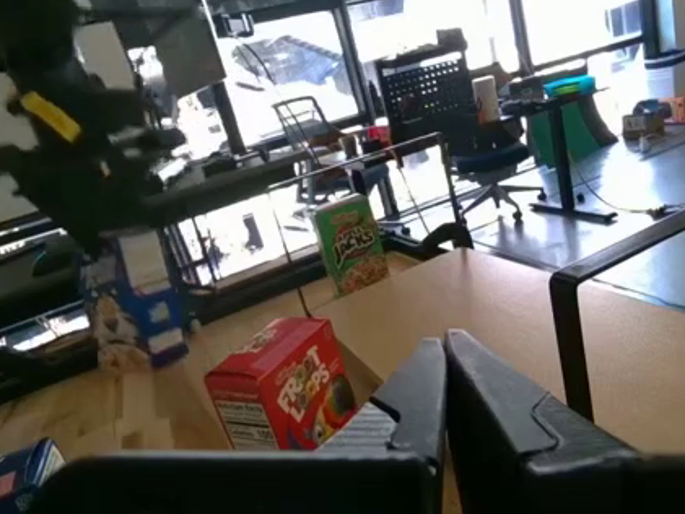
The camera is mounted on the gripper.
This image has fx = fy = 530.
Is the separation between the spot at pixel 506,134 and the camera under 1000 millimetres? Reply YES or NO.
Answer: NO
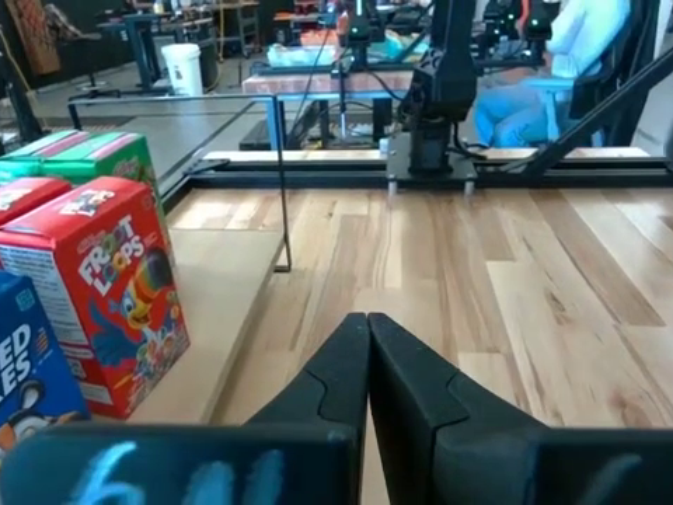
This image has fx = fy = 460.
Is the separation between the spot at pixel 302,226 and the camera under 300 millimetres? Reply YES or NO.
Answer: NO
